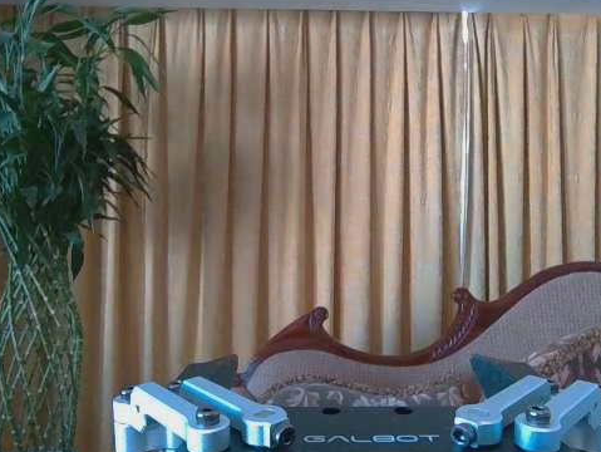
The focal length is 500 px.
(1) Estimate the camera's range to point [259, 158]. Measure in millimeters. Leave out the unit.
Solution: 2520
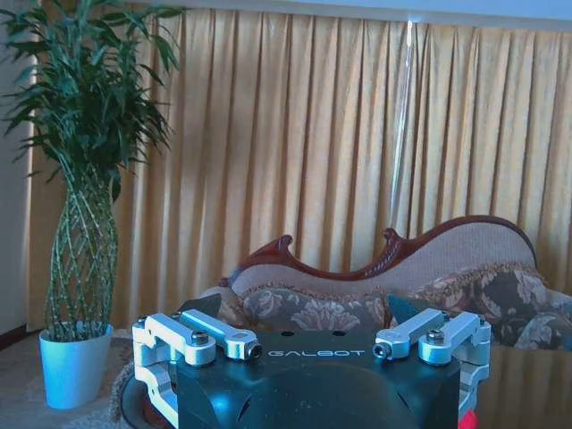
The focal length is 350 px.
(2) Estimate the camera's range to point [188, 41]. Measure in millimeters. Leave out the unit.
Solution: 2396
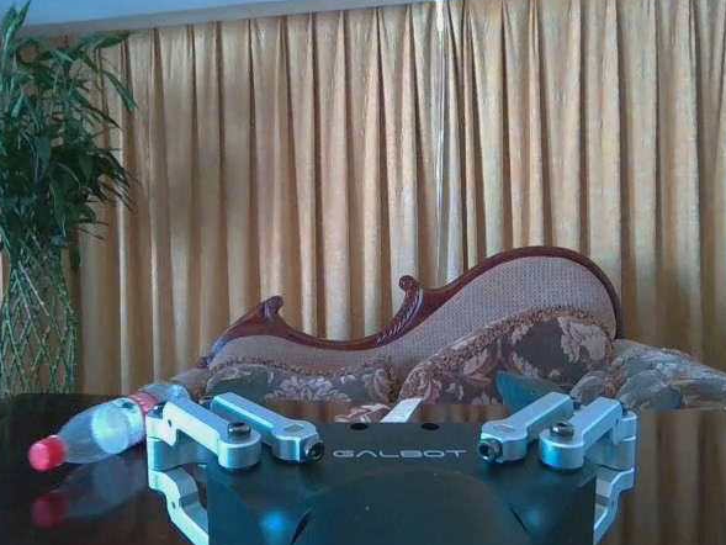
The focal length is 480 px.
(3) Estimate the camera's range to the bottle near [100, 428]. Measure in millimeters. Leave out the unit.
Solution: 569
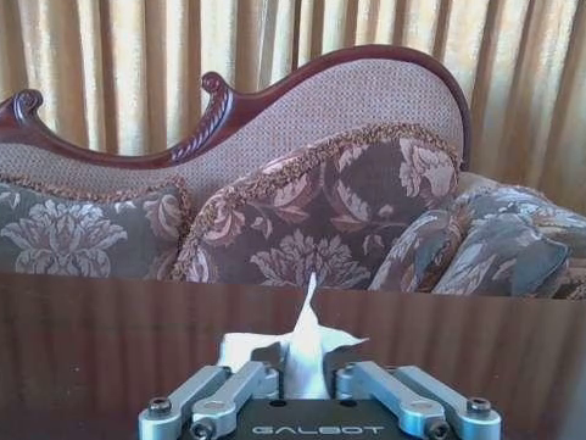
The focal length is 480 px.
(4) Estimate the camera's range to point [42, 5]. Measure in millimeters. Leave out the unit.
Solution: 1855
